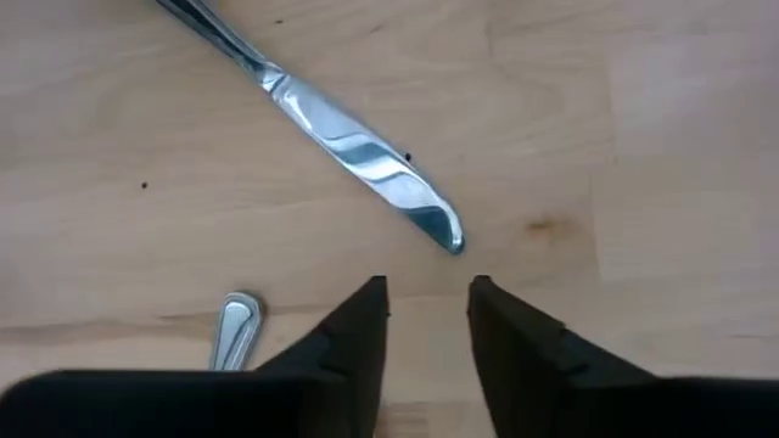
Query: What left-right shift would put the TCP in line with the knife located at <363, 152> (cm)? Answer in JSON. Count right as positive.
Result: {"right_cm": -2.3}
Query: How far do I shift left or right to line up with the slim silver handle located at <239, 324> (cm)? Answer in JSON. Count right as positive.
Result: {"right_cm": -8.1}
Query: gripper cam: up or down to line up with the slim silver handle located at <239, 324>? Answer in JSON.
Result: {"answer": "down"}
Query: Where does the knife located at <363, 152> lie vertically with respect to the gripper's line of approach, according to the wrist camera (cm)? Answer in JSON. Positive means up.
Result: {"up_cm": 2.3}
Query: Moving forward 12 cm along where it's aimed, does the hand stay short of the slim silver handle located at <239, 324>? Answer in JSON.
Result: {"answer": false}
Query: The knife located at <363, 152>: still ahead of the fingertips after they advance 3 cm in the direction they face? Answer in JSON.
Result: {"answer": true}
